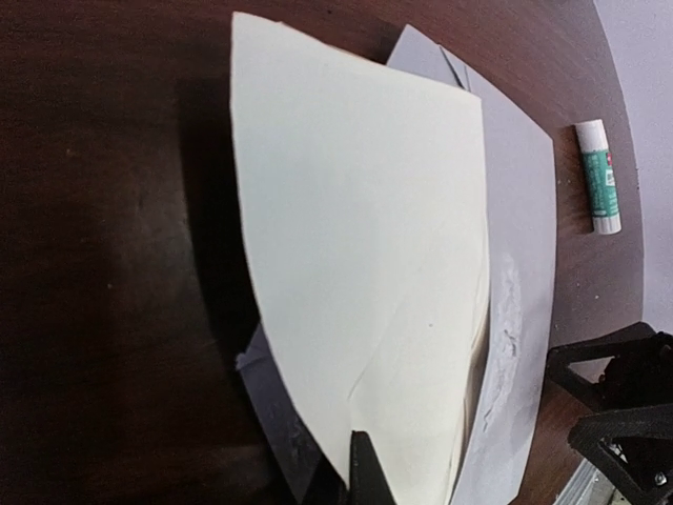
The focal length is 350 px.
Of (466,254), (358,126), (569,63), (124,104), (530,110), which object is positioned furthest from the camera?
(569,63)

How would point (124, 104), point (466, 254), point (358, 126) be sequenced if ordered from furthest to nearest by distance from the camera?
point (466, 254), point (358, 126), point (124, 104)

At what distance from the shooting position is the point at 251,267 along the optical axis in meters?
0.076

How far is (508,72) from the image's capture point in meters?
0.159

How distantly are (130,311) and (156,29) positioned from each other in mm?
66

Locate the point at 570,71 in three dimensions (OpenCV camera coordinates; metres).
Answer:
(0.197, -0.168, 0.235)

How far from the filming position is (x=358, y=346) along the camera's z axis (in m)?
0.092

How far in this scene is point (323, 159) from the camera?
3.27 inches

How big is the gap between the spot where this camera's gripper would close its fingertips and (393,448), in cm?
1.6

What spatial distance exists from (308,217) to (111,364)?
0.056m

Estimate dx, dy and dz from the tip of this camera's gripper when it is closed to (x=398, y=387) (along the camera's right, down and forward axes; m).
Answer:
(0.015, -0.016, 0.007)

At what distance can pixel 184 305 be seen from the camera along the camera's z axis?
0.235 feet

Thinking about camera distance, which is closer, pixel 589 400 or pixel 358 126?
pixel 358 126

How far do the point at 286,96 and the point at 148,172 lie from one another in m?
0.036

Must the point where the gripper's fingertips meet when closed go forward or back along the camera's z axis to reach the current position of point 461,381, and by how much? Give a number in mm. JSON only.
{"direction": "forward", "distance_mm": 26}

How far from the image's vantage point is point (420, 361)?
0.346 ft

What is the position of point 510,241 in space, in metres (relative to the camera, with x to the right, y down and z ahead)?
(0.074, -0.010, 0.146)

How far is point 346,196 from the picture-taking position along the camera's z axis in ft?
0.287

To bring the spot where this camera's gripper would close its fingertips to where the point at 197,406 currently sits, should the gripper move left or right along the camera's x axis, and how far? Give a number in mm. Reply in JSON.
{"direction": "left", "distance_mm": 35}

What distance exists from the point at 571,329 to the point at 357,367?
19.2 cm

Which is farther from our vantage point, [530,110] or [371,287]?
[530,110]

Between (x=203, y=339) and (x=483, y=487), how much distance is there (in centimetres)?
15.4

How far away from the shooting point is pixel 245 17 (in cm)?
7.5

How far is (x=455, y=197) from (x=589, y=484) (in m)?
0.434

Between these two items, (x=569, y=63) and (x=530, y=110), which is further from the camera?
(x=569, y=63)

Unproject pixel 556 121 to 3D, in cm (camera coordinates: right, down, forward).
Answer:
(14.3, -9.6, 19.8)

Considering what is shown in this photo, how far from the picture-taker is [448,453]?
0.118 metres
